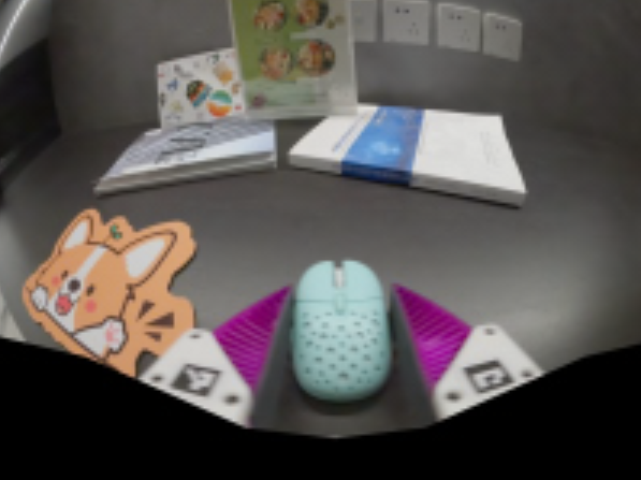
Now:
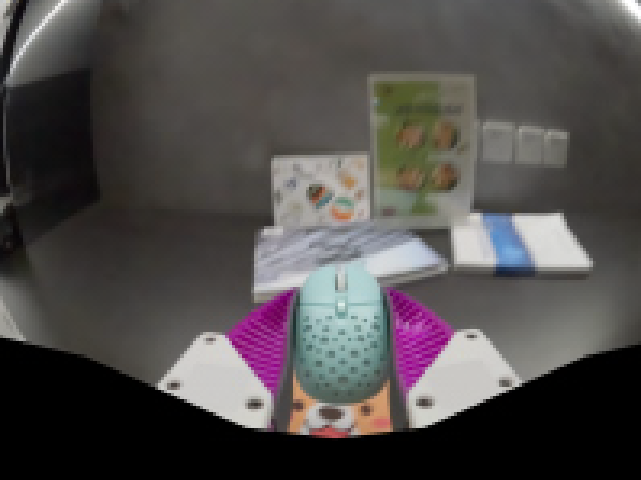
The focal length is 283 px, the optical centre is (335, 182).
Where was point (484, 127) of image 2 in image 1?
[383, 1]
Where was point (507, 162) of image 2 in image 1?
[422, 45]
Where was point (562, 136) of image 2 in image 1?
[510, 21]
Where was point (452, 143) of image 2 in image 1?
[320, 18]
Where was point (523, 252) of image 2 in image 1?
[400, 152]
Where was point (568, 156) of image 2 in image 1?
[523, 48]
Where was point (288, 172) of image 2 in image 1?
[170, 74]
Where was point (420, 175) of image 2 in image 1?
[285, 58]
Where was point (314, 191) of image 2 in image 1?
[192, 89]
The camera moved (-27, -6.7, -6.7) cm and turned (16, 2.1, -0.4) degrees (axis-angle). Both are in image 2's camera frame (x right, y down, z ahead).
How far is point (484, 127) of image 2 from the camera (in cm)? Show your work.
Match in image 1: (383, 1)
Lens distortion: too large to triangulate
Estimated depth: about 57.4 cm
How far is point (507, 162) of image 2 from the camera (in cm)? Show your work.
Match in image 1: (422, 45)
Lens distortion: too large to triangulate
Estimated depth: about 59.2 cm
